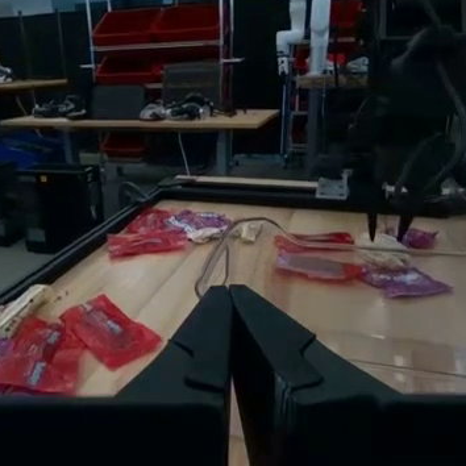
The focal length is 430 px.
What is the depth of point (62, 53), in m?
4.146
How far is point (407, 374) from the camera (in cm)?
34.1
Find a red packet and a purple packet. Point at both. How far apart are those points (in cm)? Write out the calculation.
Red packet: pixel (119, 340), depth ≈ 38.9 cm
Purple packet: pixel (408, 282), depth ≈ 47.2 cm
Offset in the image plane ≈ 31.2 cm
Depth offset = 47.2 - 38.9 = 8.3 cm
Distance = sqrt(offset in the image plane^2 + depth offset^2) = sqrt(31.2^2 + 8.3^2) = 32.3 cm
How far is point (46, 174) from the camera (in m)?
2.519
